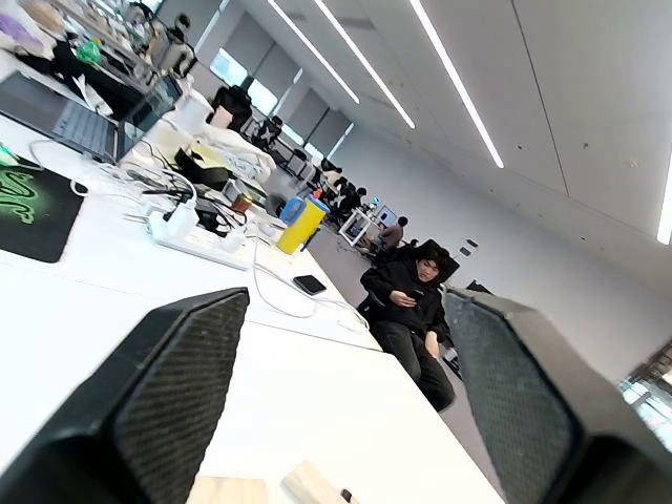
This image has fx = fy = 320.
Question: What depth would a depth sensor at the camera report for the spot at (202, 335), in meters?
Answer: about 0.072 m

Question: Is the spot at (80, 167) located more distant from the camera compared to the spot at (36, 171)?
Answer: yes

Question: camera to the spot at (181, 162) distance pls
In meters, please.
Answer: about 1.064 m

Question: What's the distance from my viewpoint to the spot at (170, 357), in meters?
Answer: about 0.061 m

Question: What is the direct line distance between the spot at (80, 167) and the spot at (181, 162), in meters?
Answer: about 0.446 m

Question: Judging from the image, how far is the spot at (170, 357) from the spot at (175, 385), in meters?
Answer: about 0.006 m

Question: What's the distance to the spot at (175, 385) from the camera position, in meters?
Answer: about 0.063 m

Question: Range to the spot at (652, 436), in meters?
Answer: about 0.044 m

